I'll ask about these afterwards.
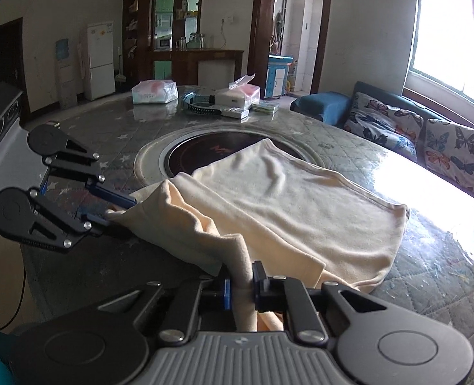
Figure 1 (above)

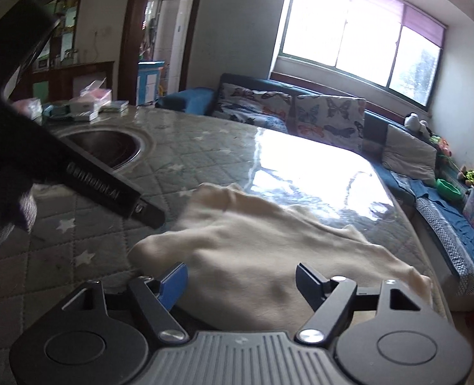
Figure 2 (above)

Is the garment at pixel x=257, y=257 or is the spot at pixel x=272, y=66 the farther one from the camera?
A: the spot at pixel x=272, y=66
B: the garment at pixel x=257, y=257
A
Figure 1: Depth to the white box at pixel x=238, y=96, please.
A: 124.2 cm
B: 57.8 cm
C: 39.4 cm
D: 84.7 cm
B
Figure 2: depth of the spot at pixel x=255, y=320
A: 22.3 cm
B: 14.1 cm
B
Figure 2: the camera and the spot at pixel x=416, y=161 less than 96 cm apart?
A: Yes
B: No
B
